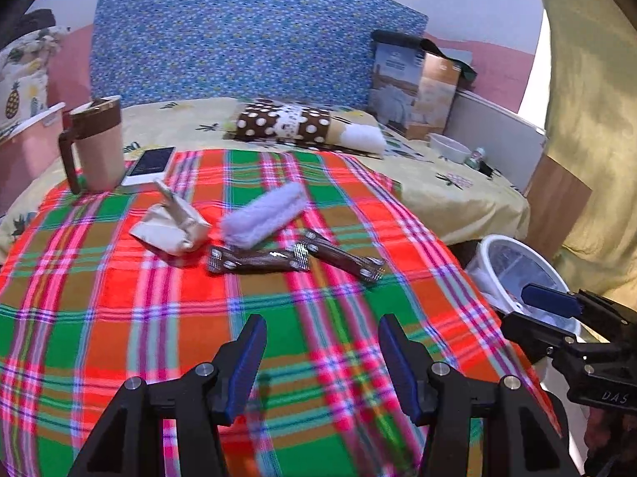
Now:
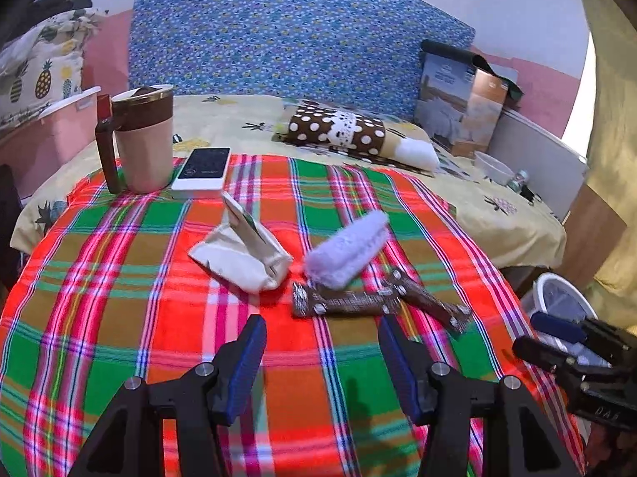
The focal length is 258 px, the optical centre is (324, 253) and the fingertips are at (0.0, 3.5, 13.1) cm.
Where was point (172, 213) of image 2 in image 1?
[121, 204]
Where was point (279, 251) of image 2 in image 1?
[192, 217]
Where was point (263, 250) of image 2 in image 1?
[181, 219]
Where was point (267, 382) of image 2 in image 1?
[181, 327]
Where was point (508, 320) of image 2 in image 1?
[440, 275]
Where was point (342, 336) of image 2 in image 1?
[251, 288]
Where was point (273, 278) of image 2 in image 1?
[189, 240]
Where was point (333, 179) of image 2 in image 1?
[264, 162]
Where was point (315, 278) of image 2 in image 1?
[229, 241]
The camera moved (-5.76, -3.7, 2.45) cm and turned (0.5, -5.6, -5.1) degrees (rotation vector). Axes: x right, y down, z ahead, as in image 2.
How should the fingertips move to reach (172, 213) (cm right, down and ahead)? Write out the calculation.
Same point in image 1: (121, 204)
Lens distortion: too large to triangulate
Depth ≈ 24.8 cm
Right of the camera ≈ -16.9 cm
Down from the camera ≈ -4.4 cm
From the fingertips = (right, down, depth) - fingertips = (-16.9, -4.4, 24.8) - (0.0, 3.5, 13.1) = (-16.9, -7.9, 11.7) cm
Between the fingers? no
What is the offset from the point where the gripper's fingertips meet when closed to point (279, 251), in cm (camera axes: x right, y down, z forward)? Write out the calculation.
Same point in image 1: (192, 217)
Lens distortion: too large to triangulate
Depth ≈ 18.7 cm
Right of the camera = (x - centre x) * depth / focal length = (279 - 324) * 18.7 / 258 = -3.3 cm
Down from the camera = (y - centre y) * depth / focal length = (251 - 253) * 18.7 / 258 = -0.1 cm
From the fingertips = (right, down, depth) - fingertips = (-3.3, -0.1, 18.7) - (0.0, 3.5, 13.1) = (-3.3, -3.6, 5.6) cm
Between the fingers? no
